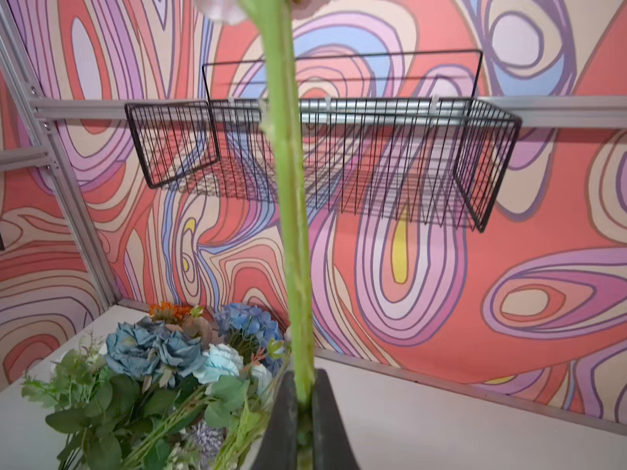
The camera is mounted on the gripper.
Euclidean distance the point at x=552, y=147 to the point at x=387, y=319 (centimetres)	35.4
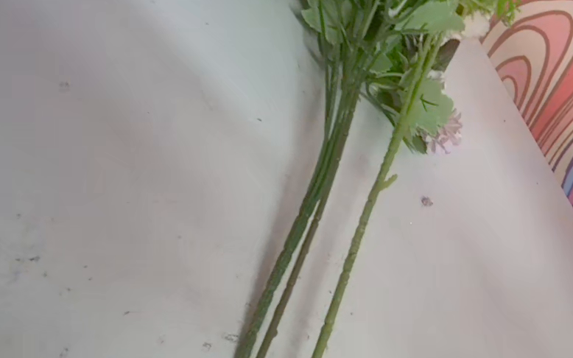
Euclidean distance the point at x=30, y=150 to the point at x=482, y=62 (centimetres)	41.9
